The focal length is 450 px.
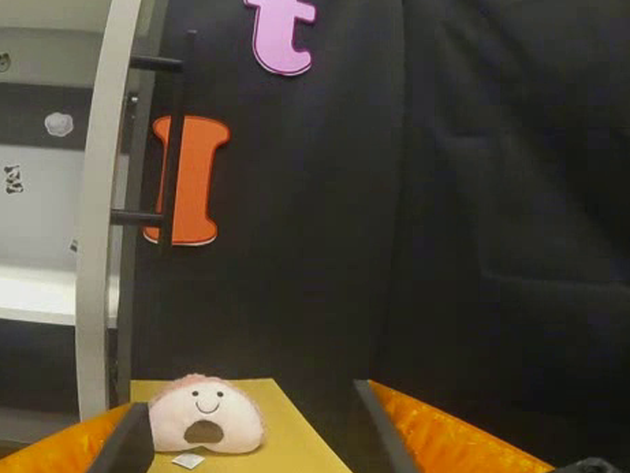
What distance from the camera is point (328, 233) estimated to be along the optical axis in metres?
1.092

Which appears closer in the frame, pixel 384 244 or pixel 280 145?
pixel 280 145

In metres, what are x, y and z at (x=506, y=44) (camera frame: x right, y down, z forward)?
(0.513, -0.536, 0.945)

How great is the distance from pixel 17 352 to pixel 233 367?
1.775 ft

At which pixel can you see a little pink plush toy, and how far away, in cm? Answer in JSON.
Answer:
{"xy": [205, 414], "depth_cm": 65.7}

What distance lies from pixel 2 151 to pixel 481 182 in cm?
105.3

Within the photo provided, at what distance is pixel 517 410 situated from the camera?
3.008 ft

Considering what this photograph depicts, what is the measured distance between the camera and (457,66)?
1055 millimetres

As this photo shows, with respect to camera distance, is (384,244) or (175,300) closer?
(175,300)

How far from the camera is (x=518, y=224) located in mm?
962

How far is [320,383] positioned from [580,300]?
715mm

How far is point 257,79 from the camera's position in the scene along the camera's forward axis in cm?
97.0

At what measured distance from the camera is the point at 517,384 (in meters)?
0.930

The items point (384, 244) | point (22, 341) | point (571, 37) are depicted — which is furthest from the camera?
point (384, 244)

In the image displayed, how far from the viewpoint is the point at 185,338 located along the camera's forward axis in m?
0.984

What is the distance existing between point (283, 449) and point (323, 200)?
2.147 feet

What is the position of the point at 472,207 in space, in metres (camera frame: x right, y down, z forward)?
(0.398, -0.078, 1.047)

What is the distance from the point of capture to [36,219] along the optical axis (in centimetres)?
66.1
